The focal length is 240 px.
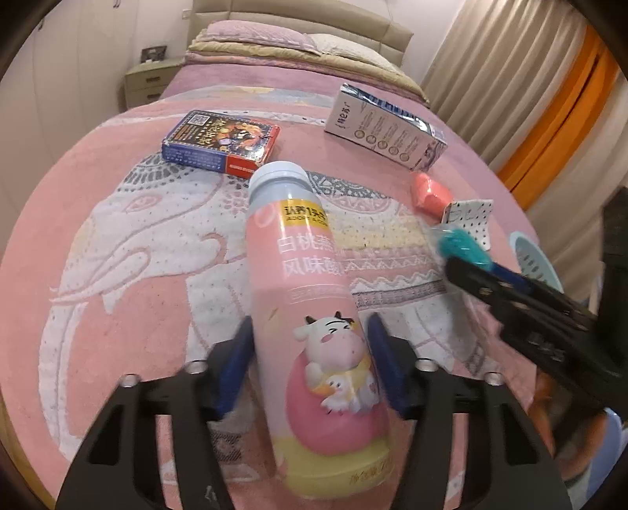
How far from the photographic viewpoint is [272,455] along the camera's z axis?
9.3 centimetres

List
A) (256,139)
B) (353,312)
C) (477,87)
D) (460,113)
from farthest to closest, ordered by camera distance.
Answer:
(460,113), (477,87), (256,139), (353,312)

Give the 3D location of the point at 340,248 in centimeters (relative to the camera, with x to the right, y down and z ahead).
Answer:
(1.8, -0.8, 16.8)

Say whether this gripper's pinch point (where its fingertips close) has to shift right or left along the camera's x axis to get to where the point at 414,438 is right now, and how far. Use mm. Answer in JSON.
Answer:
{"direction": "right", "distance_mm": 28}

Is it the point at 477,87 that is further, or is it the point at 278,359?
the point at 477,87

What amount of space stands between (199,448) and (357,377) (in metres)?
0.06

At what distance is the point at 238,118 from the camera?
185mm

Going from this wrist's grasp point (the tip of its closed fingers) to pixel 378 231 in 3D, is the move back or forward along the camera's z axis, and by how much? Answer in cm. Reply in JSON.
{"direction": "forward", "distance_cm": 5.7}

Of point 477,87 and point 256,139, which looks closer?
point 256,139

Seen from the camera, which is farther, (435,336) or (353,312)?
(435,336)

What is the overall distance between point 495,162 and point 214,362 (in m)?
2.19

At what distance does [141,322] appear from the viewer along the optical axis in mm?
105

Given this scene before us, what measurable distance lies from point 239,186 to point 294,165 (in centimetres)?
5.3

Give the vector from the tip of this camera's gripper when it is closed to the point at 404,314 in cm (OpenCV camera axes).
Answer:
(6.2, 0.2, 2.4)

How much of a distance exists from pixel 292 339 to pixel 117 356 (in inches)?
3.97

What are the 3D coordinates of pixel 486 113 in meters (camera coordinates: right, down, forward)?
(1.483, -1.268, 1.379)

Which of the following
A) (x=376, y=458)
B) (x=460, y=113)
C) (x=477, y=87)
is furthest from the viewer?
(x=460, y=113)

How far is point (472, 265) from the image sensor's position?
0.434 feet

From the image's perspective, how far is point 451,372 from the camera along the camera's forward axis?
142 mm

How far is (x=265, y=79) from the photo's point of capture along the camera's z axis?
0.86 meters

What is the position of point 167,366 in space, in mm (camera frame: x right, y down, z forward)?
(-76, 55, 100)

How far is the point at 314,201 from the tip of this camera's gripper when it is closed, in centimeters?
6.8

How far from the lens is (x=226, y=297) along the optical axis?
0.13 meters

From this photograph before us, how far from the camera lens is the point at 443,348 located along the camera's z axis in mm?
150

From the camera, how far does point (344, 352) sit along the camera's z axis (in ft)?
0.28

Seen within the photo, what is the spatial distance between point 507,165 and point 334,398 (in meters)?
2.16

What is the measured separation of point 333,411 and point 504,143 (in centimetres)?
219.7
